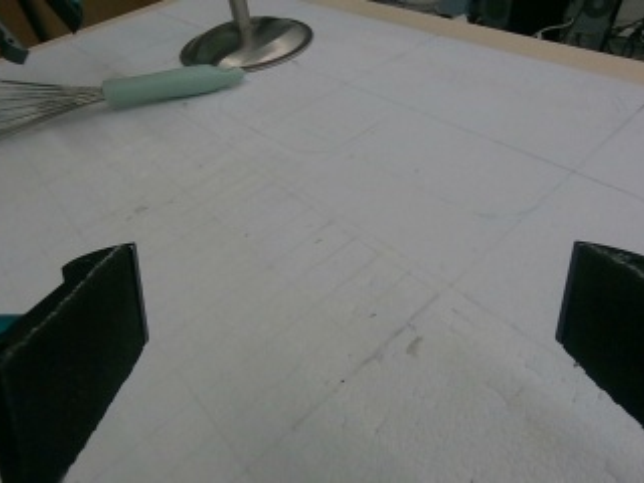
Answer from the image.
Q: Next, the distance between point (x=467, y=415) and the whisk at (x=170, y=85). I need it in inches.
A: About 14.3 in.
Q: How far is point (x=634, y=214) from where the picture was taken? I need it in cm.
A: About 24.5 cm.
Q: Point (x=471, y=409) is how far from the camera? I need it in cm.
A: About 17.8 cm.
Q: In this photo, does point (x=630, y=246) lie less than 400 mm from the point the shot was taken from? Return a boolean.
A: True
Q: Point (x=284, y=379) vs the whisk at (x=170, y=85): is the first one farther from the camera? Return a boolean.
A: False
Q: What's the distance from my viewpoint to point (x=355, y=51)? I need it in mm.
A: About 437 mm.
